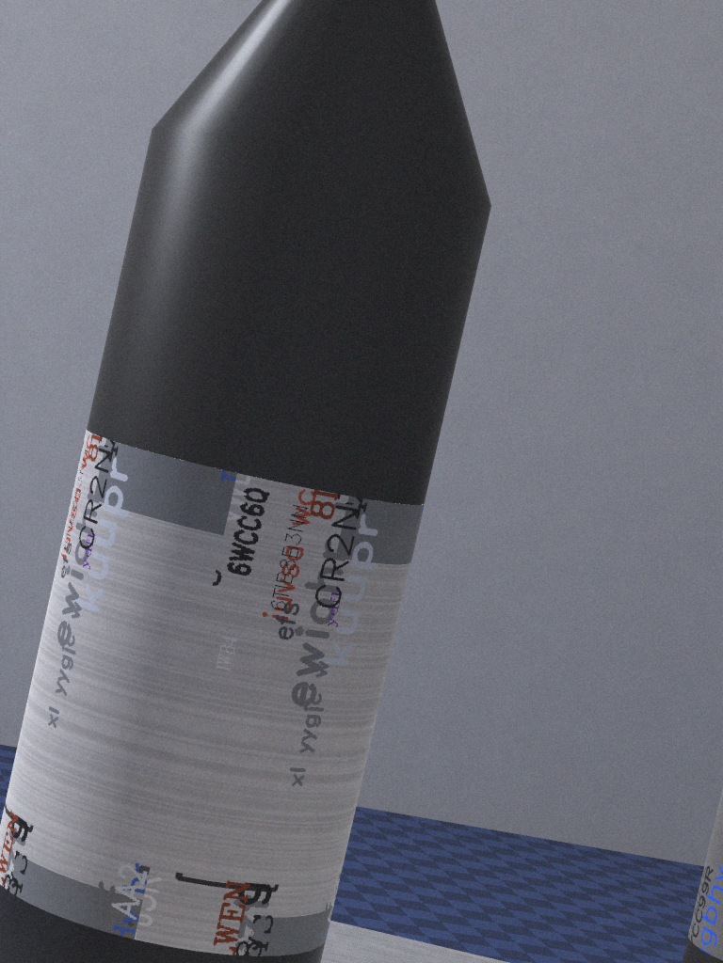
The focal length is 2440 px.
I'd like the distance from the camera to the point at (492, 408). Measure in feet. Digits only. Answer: 10.4
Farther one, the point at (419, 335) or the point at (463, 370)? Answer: point at (463, 370)
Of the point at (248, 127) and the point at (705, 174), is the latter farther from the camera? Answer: yes
